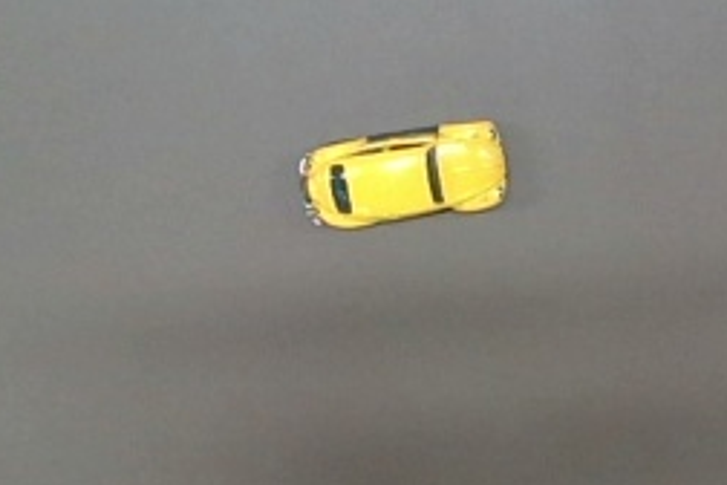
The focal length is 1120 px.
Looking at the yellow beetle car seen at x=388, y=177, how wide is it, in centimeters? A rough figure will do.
Around 5 cm

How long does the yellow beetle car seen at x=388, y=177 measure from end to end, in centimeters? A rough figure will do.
Around 11 cm

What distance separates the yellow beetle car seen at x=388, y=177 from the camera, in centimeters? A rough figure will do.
Around 58 cm

